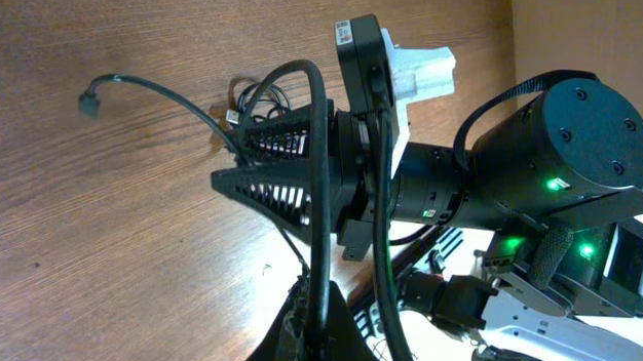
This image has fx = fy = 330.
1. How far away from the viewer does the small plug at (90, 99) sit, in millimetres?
278
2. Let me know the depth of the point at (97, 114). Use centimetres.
28.3
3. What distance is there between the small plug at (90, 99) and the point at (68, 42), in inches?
1.8
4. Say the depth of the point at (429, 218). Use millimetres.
220
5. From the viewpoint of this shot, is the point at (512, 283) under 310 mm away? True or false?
true
